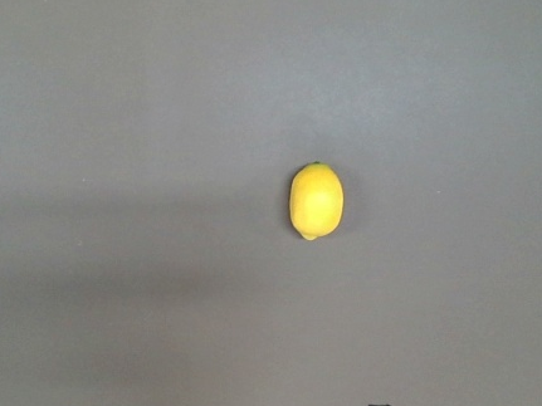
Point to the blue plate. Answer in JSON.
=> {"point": null}
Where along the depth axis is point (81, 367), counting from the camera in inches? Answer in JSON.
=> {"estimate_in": 25.0}
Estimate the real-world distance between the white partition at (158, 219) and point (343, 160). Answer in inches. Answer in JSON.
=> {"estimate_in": null}
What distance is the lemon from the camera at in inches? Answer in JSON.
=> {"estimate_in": 21.7}
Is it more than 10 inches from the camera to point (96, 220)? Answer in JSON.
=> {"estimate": true}
